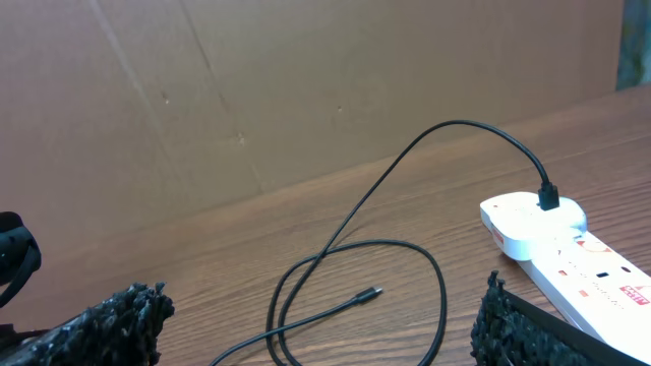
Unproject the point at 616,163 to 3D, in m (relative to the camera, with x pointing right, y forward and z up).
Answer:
(0.361, 0.401, 0.022)

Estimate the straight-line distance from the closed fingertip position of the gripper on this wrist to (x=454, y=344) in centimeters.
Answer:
22.4

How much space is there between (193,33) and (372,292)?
496mm

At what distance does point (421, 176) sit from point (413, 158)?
7.2 cm

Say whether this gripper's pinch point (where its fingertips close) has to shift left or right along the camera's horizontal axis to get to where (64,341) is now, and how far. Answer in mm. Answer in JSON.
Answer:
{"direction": "left", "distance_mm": 49}

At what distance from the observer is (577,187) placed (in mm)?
384

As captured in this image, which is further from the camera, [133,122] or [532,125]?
[133,122]

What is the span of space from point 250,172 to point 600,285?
1.790 feet

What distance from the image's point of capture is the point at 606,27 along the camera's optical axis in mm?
542

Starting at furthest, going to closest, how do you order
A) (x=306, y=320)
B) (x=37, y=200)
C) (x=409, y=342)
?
(x=37, y=200) → (x=306, y=320) → (x=409, y=342)

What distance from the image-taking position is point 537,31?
54.4cm

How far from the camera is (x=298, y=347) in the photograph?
310mm

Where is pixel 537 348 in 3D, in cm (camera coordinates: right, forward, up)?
(4.7, 7.1, -3.6)

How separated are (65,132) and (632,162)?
89.2cm

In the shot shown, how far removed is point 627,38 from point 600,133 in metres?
0.22

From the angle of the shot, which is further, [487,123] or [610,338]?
[487,123]

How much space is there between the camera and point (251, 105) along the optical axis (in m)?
0.60

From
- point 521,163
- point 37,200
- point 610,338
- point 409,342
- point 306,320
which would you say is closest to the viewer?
point 610,338

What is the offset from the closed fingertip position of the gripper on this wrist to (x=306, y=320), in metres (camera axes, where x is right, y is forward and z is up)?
(-0.016, 0.235, -0.105)

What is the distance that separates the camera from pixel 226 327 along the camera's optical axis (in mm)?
362

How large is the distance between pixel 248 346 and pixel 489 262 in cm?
25.5

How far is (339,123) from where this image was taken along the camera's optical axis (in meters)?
0.61

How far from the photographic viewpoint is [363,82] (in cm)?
58.0

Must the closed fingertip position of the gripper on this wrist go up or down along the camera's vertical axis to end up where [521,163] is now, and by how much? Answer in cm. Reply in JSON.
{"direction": "up", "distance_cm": 6.1}

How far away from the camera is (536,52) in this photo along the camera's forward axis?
55.8 centimetres

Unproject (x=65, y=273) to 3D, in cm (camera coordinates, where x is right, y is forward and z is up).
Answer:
(-48.5, 61.7, -17.5)
